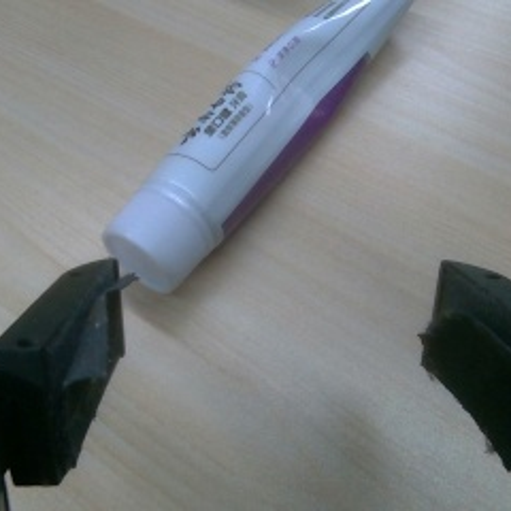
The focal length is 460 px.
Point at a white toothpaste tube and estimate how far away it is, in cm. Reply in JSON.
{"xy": [248, 139], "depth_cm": 14.4}
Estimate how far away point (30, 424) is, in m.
0.064
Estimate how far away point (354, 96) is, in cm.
19.3
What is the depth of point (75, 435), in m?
0.071
